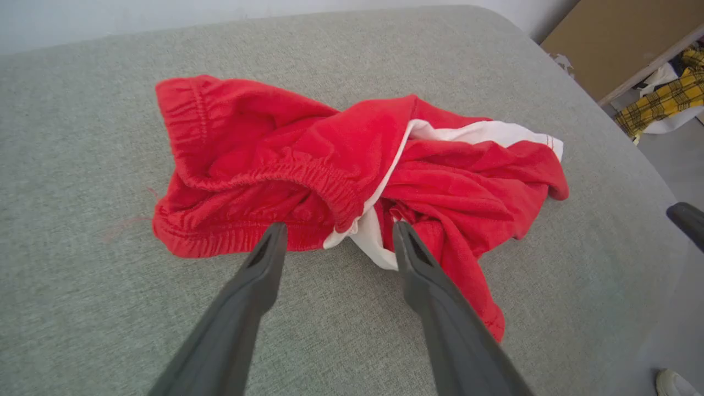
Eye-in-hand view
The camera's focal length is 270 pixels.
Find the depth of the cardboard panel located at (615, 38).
24.8 in or so.
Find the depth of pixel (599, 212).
10.4 in or so.
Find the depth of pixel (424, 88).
10.7 in or so.
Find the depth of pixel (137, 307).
5.2 in or so.
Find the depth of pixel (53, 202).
5.8 in or so.
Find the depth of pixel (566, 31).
27.9 in or so.
